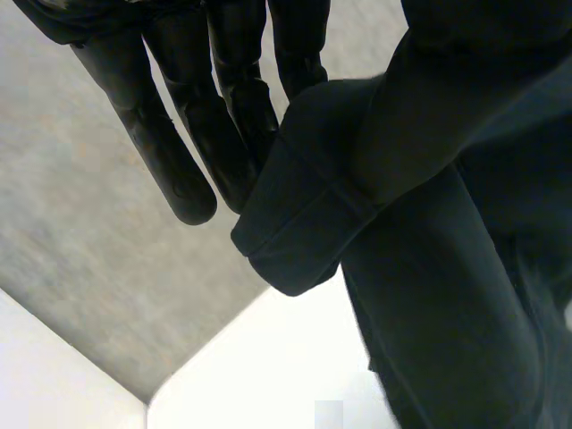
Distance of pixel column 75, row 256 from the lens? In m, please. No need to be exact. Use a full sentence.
Pixel column 75, row 256 sits 0.65 m from the camera.
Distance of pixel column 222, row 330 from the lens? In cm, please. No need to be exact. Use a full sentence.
In this image, the depth of pixel column 222, row 330 is roughly 77 cm.
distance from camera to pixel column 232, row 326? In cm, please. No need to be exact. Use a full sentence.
The estimated depth of pixel column 232, row 326 from the camera is 75 cm.
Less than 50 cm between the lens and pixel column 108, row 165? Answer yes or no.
No
